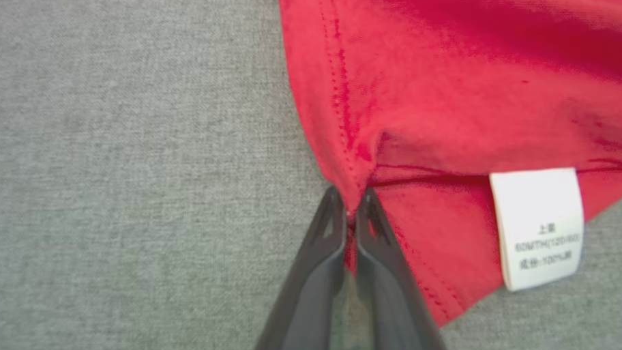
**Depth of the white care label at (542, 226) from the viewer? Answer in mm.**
86mm

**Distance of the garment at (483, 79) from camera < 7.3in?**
yes

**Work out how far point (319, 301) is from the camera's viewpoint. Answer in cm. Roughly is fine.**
7cm

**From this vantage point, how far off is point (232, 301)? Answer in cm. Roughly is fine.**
10cm

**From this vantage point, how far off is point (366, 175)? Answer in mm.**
95mm

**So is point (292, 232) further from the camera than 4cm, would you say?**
yes

